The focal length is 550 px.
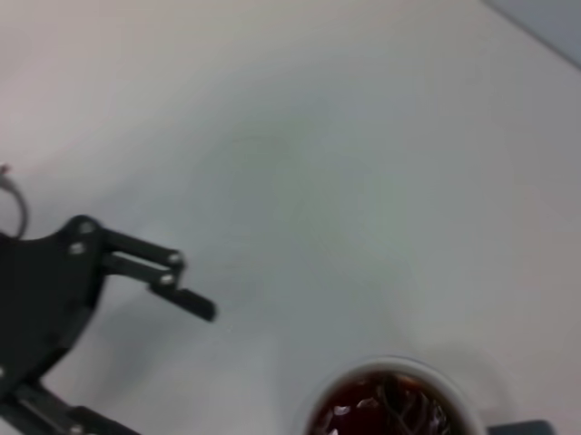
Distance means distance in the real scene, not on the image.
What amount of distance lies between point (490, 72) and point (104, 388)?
0.337 metres

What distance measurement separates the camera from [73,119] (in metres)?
0.427

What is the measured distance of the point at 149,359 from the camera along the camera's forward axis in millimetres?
341

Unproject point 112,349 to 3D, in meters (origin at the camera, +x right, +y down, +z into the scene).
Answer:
(-0.115, 0.082, 0.346)

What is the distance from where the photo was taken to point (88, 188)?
1.309ft

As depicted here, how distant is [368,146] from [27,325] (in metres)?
0.245

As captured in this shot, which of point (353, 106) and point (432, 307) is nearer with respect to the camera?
point (432, 307)

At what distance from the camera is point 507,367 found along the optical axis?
1.037 feet

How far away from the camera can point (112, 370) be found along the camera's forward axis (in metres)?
0.340

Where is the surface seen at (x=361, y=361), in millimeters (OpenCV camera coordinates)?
(38, 84, 326)

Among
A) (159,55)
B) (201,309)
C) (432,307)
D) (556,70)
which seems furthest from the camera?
(159,55)

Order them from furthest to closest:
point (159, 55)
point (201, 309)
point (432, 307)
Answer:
point (159, 55) → point (432, 307) → point (201, 309)

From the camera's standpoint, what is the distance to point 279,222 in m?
0.370

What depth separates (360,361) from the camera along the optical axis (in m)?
0.326

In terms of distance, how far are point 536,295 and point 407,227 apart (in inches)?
3.40

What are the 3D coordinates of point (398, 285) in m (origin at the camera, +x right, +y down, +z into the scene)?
(0.064, 0.042, 0.343)

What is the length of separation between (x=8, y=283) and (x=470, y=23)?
362 millimetres

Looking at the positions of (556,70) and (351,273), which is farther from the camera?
(556,70)

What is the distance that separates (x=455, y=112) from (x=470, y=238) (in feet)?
0.317

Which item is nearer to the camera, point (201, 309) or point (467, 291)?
point (201, 309)

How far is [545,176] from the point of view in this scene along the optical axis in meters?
0.363

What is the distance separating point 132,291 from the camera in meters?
0.361

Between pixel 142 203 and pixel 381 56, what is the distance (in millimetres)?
209
